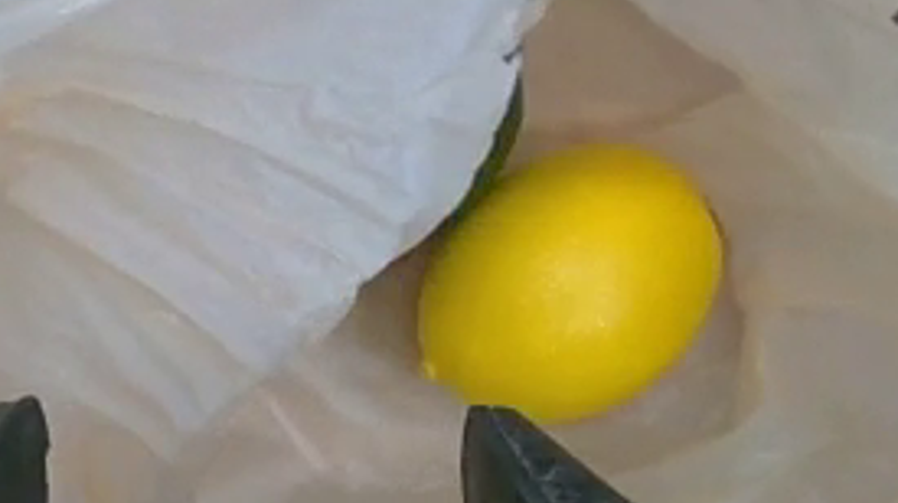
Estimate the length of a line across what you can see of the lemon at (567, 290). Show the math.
Real span ≈ 8.0 cm
Endpoints: (462, 396), (684, 174)
Span in the image = sqrt((684 - 462)^2 + (396 - 174)^2) = 314 px
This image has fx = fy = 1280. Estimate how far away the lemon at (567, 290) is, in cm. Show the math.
Distance from the camera = focal length * real span / span in the image = 1280 * 8.0 / 314 = 32.6 cm
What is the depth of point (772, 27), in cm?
28.2
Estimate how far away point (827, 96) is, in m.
0.279
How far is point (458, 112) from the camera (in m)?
0.182
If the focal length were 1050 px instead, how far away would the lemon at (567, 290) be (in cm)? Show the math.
Distance from the camera = focal length * real span / span in the image = 1050 * 8.0 / 314 = 26.8 cm
